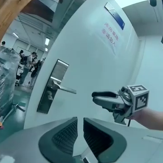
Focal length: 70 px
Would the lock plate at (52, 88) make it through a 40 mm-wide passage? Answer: no
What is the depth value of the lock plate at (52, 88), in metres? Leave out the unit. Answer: 0.348
